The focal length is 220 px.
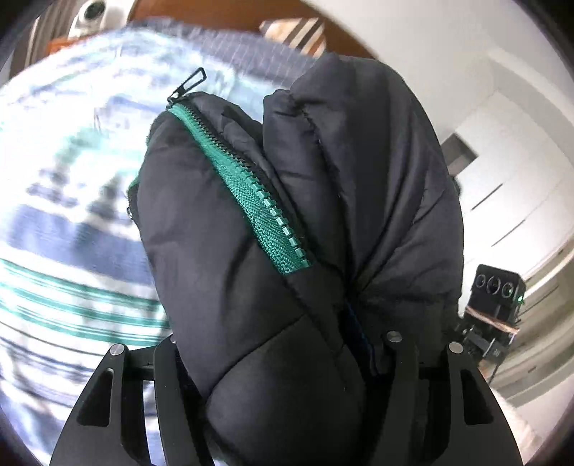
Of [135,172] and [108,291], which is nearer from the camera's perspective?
[108,291]

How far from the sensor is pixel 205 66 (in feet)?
1.952

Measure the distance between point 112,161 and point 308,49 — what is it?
137.1cm

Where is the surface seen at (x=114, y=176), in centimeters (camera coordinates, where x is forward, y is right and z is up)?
(20.8, -21.2, 7.6)

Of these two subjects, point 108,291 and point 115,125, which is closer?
point 108,291

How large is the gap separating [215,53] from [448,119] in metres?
2.439

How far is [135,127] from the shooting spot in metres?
0.272

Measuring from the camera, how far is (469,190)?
1.707 m

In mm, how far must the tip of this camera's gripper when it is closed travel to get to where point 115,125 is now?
371

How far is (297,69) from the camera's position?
95.4 centimetres

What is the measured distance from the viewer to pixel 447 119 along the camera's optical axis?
1.740 metres

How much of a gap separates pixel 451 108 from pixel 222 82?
2.430 metres

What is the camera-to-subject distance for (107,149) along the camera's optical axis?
21.7 centimetres

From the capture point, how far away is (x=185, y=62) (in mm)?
536

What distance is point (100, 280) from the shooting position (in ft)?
0.487

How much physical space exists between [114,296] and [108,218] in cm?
8.6

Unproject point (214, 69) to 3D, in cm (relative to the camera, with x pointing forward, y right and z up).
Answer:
(62.6, -26.9, 63.8)

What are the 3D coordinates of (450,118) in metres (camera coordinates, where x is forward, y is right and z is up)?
(1.722, 1.872, 1.359)

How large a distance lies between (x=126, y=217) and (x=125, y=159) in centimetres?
10.3

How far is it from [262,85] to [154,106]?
2.092ft

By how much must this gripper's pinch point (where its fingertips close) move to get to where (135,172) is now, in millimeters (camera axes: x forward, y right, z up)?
(102, -195, 121)

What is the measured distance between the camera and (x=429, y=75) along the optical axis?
129.3 cm
